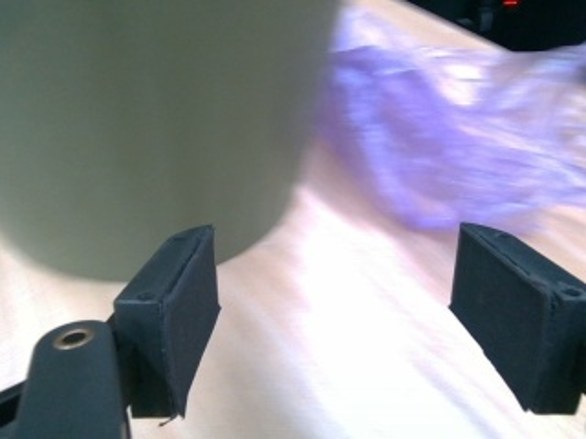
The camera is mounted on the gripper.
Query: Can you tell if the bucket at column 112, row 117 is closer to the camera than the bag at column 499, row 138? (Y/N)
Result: Y.
